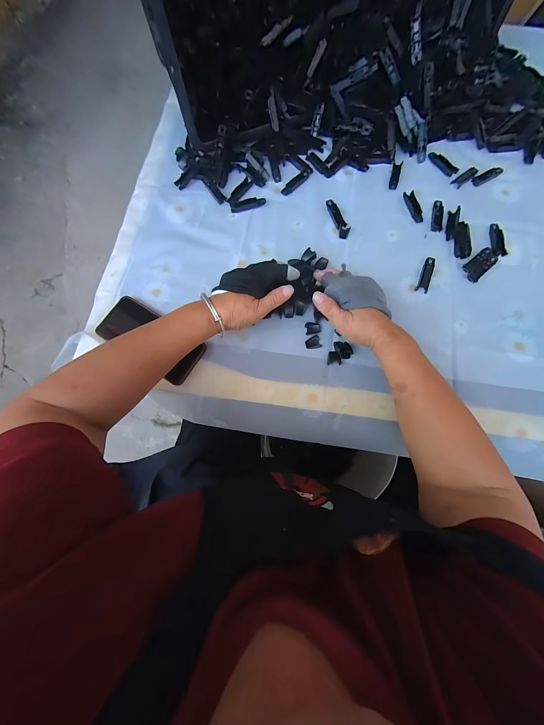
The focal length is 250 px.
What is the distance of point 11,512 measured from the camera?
6.10 inches

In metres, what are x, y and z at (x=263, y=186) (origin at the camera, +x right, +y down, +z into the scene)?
(-0.017, -0.328, 0.475)

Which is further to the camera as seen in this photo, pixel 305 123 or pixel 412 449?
pixel 305 123

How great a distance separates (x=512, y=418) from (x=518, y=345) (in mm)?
114

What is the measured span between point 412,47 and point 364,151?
162 mm

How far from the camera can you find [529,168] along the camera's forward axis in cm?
46.8

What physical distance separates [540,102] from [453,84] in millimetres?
195

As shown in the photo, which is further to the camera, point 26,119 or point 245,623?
point 26,119

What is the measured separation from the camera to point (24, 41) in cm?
117.5

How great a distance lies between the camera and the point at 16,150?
3.391 feet

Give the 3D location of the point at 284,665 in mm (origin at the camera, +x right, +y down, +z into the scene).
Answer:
(7, 175, 147)

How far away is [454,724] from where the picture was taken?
0.404 feet

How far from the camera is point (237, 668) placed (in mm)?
141

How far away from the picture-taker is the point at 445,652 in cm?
14.7

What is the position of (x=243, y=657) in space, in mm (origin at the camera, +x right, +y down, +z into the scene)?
(-16, 169, 146)

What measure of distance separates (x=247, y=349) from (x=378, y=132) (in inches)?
18.62

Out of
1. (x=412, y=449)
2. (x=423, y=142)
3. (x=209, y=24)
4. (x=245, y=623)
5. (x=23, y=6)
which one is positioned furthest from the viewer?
(x=23, y=6)

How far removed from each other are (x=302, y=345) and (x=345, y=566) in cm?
26.7

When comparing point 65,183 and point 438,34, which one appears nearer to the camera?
point 438,34

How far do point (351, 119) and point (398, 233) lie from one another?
0.25 meters

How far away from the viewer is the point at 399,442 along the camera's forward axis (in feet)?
1.15

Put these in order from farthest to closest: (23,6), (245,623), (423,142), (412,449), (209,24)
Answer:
(23,6) > (423,142) > (209,24) > (412,449) > (245,623)

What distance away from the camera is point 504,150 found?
48.0cm
